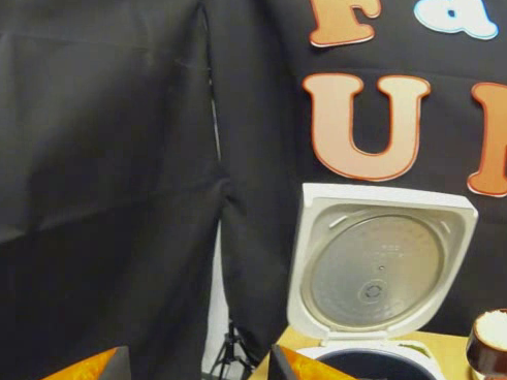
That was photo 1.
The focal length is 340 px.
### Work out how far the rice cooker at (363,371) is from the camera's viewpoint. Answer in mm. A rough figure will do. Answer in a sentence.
From where the picture was taken, the rice cooker at (363,371) is about 406 mm away.

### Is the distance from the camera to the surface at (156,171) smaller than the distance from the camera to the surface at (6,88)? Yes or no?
No.

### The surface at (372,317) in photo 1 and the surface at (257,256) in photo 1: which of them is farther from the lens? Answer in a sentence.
Of the two, the surface at (372,317) in photo 1 and the surface at (257,256) in photo 1, the farther is the surface at (257,256) in photo 1.

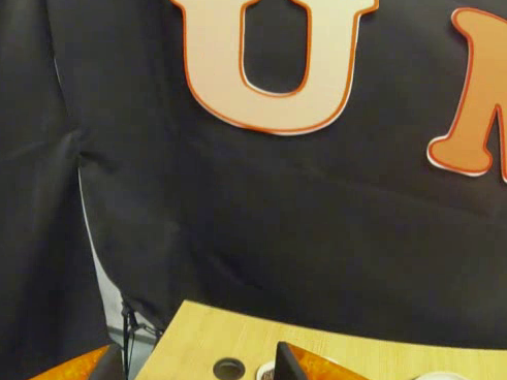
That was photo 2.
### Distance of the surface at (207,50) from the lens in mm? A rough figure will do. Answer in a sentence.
Relative to the camera, the surface at (207,50) sits at a depth of 521 mm.

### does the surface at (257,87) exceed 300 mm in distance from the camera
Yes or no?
Yes.

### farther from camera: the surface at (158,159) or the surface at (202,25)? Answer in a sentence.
In this photo, of the surface at (158,159) and the surface at (202,25), the more distant one is the surface at (158,159).

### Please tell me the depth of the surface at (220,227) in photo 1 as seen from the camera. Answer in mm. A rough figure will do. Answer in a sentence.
The surface at (220,227) in photo 1 sits 1095 mm from the camera.

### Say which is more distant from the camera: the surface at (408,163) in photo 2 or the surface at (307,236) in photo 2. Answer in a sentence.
As for the surface at (408,163) in photo 2 and the surface at (307,236) in photo 2, the farther away is the surface at (307,236) in photo 2.

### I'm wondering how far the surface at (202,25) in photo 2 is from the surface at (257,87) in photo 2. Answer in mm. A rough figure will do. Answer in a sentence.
The distance of the surface at (257,87) in photo 2 from the surface at (202,25) in photo 2 is about 158 mm.

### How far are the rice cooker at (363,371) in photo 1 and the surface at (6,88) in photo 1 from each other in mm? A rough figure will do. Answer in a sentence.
A straight line from the rice cooker at (363,371) in photo 1 to the surface at (6,88) in photo 1 would be 730 mm long.

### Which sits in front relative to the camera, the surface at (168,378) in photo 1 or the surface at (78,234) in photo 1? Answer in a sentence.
Comparing the surface at (168,378) in photo 1 with the surface at (78,234) in photo 1, the nearer to the camera is the surface at (78,234) in photo 1.

